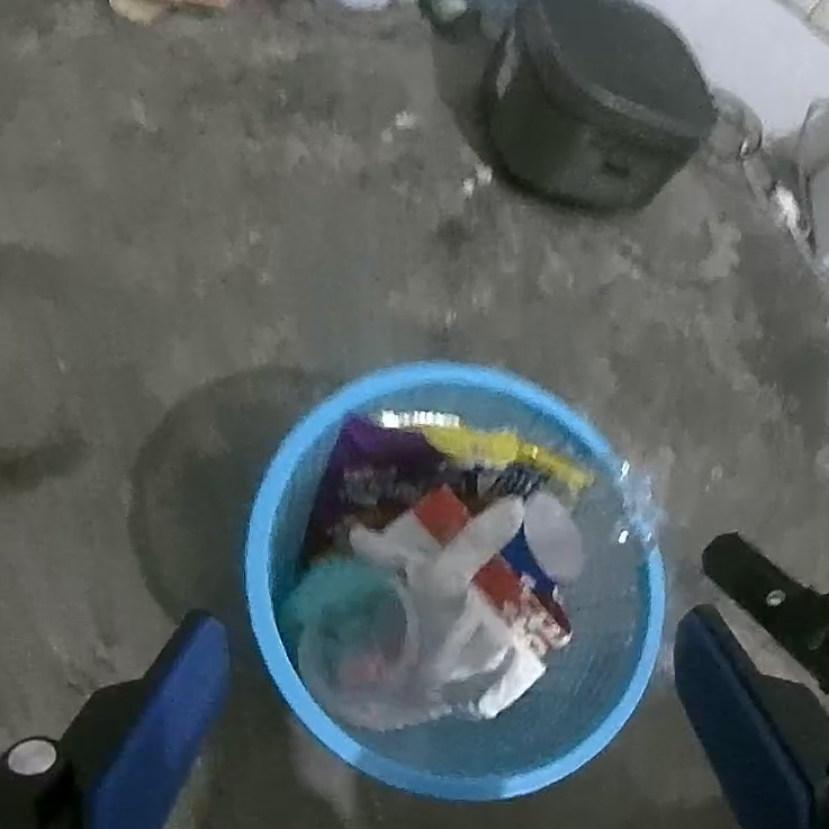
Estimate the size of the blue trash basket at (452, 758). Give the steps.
Real size ~ 25.2 cm
Opposite edges: (362, 378), (539, 789)
Size in pixels = sqrt((539 - 362)**2 + (789 - 378)**2) = 447 px
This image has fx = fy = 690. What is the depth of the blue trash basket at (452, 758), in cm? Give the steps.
Depth = focal length * real size / size in pixels = 690 * 25.2 / 447 = 38.9 cm
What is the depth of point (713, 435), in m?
0.777
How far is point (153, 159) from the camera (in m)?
0.646
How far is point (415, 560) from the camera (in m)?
0.415
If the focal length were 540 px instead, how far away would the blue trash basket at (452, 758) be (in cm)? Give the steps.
Depth = focal length * real size / size in pixels = 540 * 25.2 / 447 = 30.4 cm
